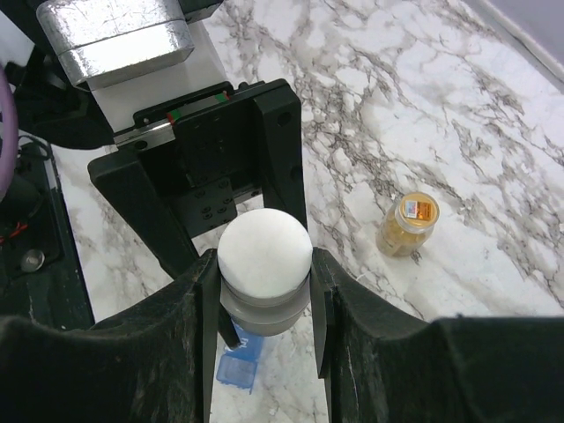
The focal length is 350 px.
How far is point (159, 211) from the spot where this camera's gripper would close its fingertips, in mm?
58

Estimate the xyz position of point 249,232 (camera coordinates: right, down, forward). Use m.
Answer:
(-0.014, 0.008, 0.143)

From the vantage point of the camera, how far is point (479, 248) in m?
0.414

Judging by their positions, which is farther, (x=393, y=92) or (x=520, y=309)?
(x=393, y=92)

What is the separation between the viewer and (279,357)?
38.1 cm

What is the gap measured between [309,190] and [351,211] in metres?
0.060

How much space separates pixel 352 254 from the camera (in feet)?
1.381

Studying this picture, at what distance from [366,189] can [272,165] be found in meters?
0.294

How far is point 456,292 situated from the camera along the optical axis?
1.301ft

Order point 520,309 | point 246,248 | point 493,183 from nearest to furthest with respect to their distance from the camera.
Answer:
point 246,248 → point 520,309 → point 493,183

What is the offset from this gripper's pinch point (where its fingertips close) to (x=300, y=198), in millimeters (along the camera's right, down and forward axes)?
(16, -26, 46)

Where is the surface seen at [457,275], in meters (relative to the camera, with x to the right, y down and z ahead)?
(0.204, 0.073, 0.403)

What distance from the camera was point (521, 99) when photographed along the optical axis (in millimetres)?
494

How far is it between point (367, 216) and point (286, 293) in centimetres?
32.1

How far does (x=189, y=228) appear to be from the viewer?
0.223 m

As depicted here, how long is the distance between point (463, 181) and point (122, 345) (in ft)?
1.579

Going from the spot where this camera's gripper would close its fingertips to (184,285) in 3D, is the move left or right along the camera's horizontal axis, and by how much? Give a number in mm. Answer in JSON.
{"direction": "left", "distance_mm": 22}

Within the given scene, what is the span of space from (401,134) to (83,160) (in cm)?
45.6

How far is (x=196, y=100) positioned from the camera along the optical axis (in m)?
0.166

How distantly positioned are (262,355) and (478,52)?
1.777 feet

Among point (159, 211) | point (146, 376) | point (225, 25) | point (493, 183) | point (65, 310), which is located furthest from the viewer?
point (225, 25)

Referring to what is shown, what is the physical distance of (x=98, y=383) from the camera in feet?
0.153

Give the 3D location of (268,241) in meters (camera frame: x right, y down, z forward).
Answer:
(-0.006, 0.012, 0.141)

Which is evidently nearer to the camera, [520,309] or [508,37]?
[520,309]

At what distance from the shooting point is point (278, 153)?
0.179 meters

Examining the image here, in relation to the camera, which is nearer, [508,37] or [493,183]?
[493,183]

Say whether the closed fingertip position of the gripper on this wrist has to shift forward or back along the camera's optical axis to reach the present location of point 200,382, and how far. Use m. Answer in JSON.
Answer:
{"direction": "back", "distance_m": 0.057}
